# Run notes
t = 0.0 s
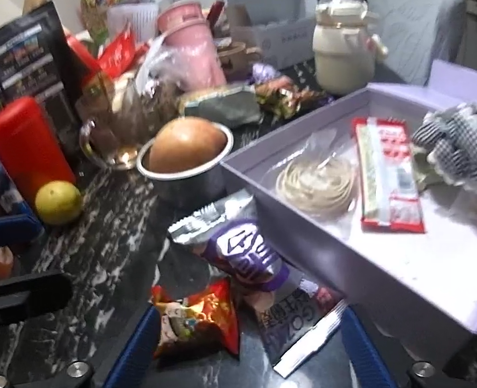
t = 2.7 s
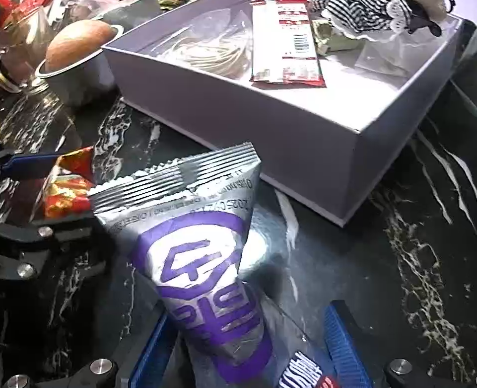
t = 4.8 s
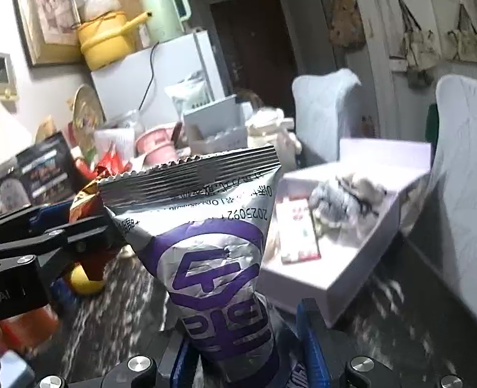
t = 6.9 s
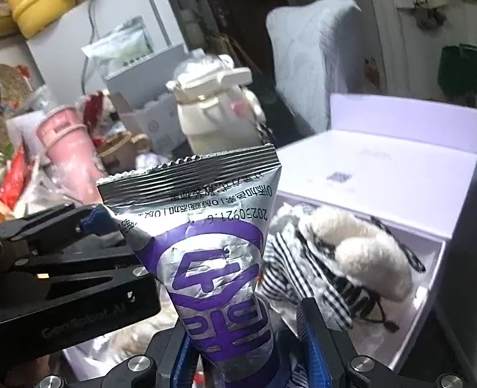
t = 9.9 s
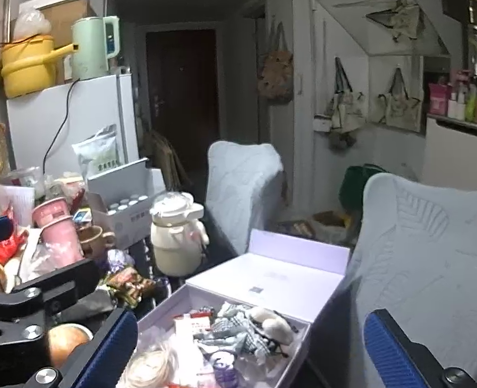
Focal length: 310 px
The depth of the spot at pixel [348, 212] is 221.1 cm.
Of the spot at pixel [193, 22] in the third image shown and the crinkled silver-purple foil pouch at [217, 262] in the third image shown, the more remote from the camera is the spot at pixel [193, 22] in the third image shown.
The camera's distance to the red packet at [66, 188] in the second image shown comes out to 15.1 cm.
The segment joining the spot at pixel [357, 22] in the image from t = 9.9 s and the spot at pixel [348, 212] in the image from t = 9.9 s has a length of 146.9 cm.
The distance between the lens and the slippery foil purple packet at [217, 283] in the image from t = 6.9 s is 8.5 cm.
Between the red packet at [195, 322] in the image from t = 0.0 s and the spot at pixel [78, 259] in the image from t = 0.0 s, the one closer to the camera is the red packet at [195, 322] in the image from t = 0.0 s.
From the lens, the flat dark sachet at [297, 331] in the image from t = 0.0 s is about 17.2 cm away.
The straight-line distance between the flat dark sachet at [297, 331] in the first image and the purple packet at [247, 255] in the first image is 5.8 cm.
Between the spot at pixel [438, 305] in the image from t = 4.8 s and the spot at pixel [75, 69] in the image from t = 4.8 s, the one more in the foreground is the spot at pixel [438, 305] in the image from t = 4.8 s.
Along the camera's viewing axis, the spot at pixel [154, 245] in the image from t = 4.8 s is 9.0 cm out.
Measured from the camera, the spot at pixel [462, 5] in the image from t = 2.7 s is 29.9 cm away.
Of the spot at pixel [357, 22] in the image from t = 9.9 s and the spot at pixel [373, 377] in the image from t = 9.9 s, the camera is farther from the spot at pixel [357, 22] in the image from t = 9.9 s.
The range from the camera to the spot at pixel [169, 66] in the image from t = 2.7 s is 16.3 cm.
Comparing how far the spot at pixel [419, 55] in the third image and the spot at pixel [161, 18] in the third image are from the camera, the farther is the spot at pixel [419, 55] in the third image.
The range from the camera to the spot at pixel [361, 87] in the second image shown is 21.1 cm.
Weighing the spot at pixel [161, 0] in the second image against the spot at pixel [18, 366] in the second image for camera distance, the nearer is the spot at pixel [18, 366] in the second image.
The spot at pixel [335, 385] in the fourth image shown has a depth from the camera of 6.6 cm.
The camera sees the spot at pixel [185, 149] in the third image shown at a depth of 95.5 cm.
